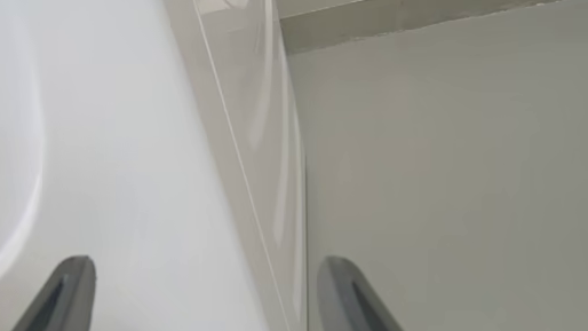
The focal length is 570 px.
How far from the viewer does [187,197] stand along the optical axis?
0.298 m

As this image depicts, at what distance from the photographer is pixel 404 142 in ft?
2.465

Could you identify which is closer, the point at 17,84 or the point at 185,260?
the point at 17,84

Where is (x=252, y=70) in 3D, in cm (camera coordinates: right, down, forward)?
(-3.1, -6.9, 40.8)

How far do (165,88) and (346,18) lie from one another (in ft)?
2.402

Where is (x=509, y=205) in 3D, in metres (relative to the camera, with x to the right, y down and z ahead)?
(0.224, 0.043, 0.642)

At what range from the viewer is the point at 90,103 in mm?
259

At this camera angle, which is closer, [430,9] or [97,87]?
[97,87]

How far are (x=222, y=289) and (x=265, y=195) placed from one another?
3.44 inches

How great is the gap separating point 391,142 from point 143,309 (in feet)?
1.547

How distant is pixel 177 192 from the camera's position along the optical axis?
11.66 inches

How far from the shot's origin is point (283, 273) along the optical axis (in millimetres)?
448

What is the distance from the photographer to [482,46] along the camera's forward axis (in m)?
0.882

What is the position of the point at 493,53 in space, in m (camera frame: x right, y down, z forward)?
(0.278, -0.159, 0.862)

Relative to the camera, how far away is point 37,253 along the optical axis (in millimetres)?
324

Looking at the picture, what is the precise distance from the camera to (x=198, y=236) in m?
0.317

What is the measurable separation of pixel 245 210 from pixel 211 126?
7.3 cm

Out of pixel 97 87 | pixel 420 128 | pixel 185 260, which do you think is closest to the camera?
pixel 97 87

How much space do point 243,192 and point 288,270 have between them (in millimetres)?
166

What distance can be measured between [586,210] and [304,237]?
11.01 inches

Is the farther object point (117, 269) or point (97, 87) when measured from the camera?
point (117, 269)

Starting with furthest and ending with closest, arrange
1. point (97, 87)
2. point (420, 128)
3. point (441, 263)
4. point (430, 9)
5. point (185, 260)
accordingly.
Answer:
point (430, 9), point (420, 128), point (441, 263), point (185, 260), point (97, 87)

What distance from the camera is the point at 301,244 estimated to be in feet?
1.912
